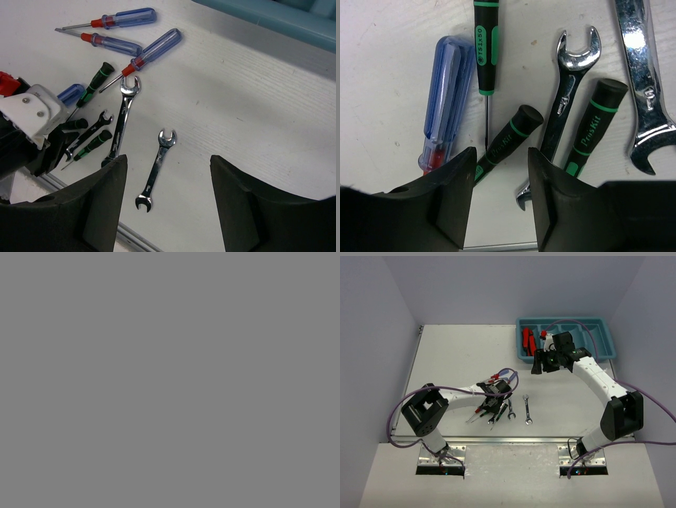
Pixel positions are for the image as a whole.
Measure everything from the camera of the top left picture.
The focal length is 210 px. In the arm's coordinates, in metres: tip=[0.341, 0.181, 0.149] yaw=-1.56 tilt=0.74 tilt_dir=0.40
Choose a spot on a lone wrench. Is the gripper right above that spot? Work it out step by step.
Lone wrench: pixel (154, 174)
Going straight down, the gripper lands at: (204, 125)
Gap right in the image ≈ -0.080 m
Gap up in the image ≈ -0.084 m
Image right, in the arm's axes = (cos(yaw), sin(yaw)) = (cos(-1.56), sin(-1.56)) = (0.011, -1.000)
Image up, in the arm's axes = (-sin(yaw), cos(yaw)) = (1.000, 0.011)
Move = gap right · image right + gap up · image up = -0.080 · (0.011, -1.000) + (-0.084) · (1.000, 0.011) = (-0.085, 0.079) m
New position = tip + move = (0.341, 0.181) + (-0.085, 0.079) = (0.256, 0.260) m
Distance to move = √((-0.085)² + 0.079²) = 0.116 m
Lined up (within 0.02 m)? 0.116 ≥ 0.02, so no
